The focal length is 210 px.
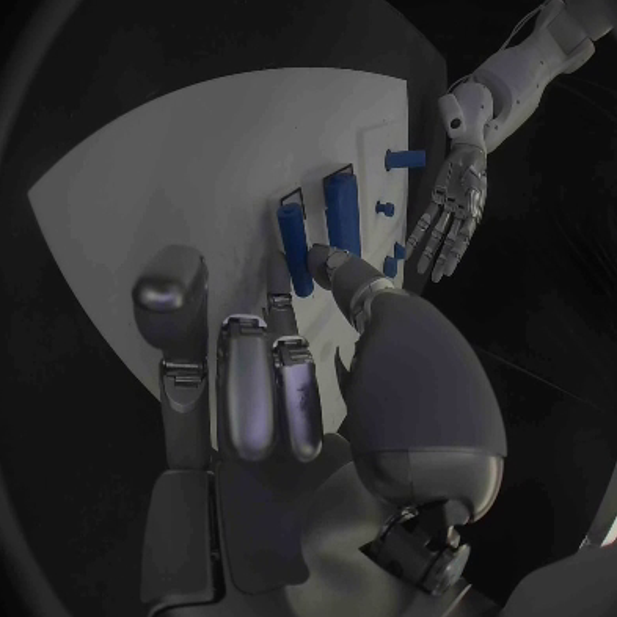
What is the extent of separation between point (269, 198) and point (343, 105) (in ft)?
0.37

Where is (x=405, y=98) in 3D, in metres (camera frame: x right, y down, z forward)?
(0.150, -0.271, 0.250)

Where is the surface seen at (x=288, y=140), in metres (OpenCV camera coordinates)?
(-0.017, -0.102, 0.141)

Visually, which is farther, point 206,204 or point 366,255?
point 366,255

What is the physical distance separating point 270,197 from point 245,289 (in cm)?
5.8

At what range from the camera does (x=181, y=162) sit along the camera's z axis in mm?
95

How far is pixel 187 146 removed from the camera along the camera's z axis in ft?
0.31

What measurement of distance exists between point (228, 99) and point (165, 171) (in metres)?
0.05

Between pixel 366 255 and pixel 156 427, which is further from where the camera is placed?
pixel 366 255

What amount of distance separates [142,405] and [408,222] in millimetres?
454

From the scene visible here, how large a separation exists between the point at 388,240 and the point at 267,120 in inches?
9.89

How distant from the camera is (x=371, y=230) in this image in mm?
263

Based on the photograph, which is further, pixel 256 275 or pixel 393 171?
pixel 393 171

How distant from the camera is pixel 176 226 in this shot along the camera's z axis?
0.10 meters

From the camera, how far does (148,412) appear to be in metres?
0.12

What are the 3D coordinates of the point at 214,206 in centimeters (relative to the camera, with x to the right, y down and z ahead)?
(-5.9, -5.1, 11.9)

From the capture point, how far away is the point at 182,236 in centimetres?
10.9

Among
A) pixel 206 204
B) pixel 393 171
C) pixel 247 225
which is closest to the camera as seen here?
pixel 206 204

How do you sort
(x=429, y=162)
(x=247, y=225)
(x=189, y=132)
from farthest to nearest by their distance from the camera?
(x=429, y=162)
(x=247, y=225)
(x=189, y=132)

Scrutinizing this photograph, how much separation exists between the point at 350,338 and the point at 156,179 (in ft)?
0.92

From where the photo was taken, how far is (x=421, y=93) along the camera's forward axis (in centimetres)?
29.0

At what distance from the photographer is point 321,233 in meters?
0.20

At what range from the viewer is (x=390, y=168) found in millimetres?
243
